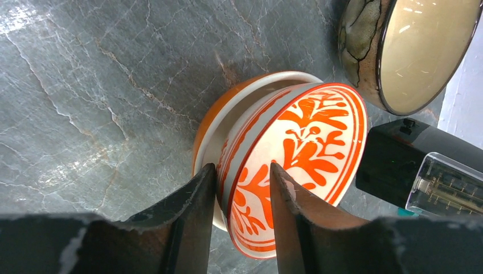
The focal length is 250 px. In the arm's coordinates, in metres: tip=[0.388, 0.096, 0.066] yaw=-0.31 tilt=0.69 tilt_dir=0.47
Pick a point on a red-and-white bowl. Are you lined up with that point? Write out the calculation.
Red-and-white bowl: pixel (307, 131)
Going straight down, the gripper lands at: (205, 136)
Gap right in the image ≈ 0.060 m
Gap up in the image ≈ 0.009 m
Image right, in the arm's axes = (cos(yaw), sin(yaw)) = (cos(-0.31), sin(-0.31)) = (0.952, -0.305)
Image up, in the arm's axes = (-sin(yaw), cos(yaw)) = (0.305, 0.952)
Move = gap right · image right + gap up · image up = 0.060 · (0.952, -0.305) + 0.009 · (0.305, 0.952) = (0.060, -0.010) m
New position = tip + move = (0.388, 0.096) + (0.060, -0.010) = (0.448, 0.086) m
Distance to move = √(0.060² + (-0.010)²) = 0.061 m
Lined up (within 0.02 m)? 0.061 ≥ 0.02, so no
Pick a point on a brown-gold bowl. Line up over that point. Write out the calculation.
Brown-gold bowl: pixel (421, 45)
Going straight down, the gripper lands at: (205, 136)
Gap right in the image ≈ 0.191 m
Gap up in the image ≈ 0.064 m
Image right, in the arm's axes = (cos(yaw), sin(yaw)) = (cos(-0.31), sin(-0.31)) = (0.952, -0.305)
Image up, in the arm's axes = (-sin(yaw), cos(yaw)) = (0.305, 0.952)
Move = gap right · image right + gap up · image up = 0.191 · (0.952, -0.305) + 0.064 · (0.305, 0.952) = (0.201, 0.003) m
New position = tip + move = (0.388, 0.096) + (0.201, 0.003) = (0.589, 0.099) m
Distance to move = √(0.201² + 0.003²) = 0.201 m
Lined up before moving (within 0.02 m)? 0.201 ≥ 0.02, so no
